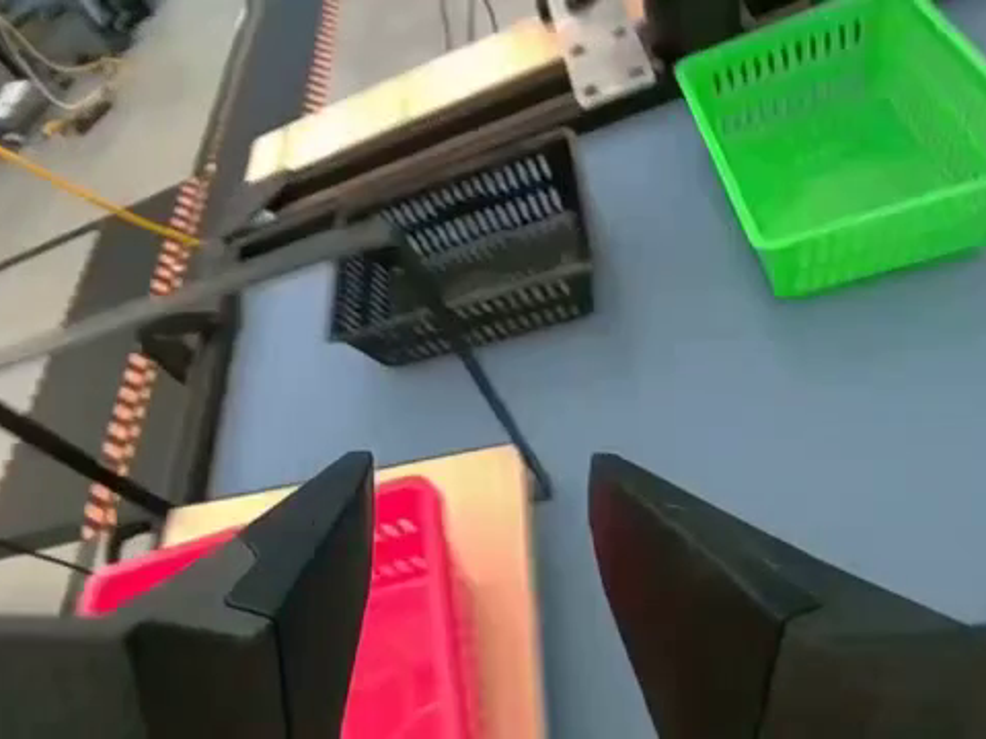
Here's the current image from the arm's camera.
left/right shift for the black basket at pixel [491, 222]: Right: 3.6 cm.
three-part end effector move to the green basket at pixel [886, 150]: Right: 23.4 cm; up: 4.9 cm; forward: 26.8 cm.
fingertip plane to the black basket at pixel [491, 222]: 34.1 cm.
